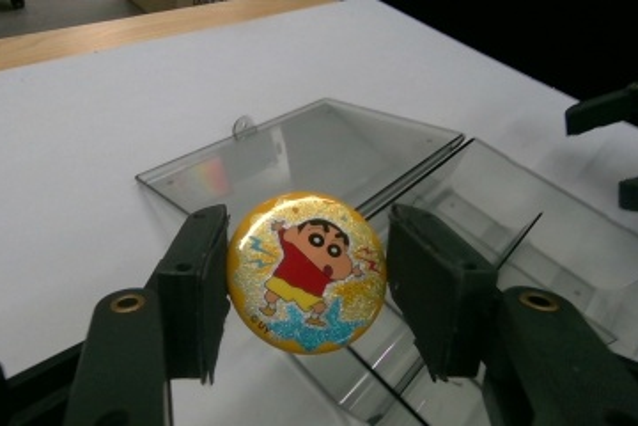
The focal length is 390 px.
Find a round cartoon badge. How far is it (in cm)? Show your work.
Location: (307, 274)
Opposite edges: (306, 192), (306, 352)
Apparent span = 352 - 192 = 160 px
Physical span ≈ 3.7 cm
Depth = focal length · physical span / apparent span = 390 · 3.7 / 160 = 9.0 cm
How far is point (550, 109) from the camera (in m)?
0.396
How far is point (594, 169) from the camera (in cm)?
33.2
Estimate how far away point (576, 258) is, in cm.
24.0
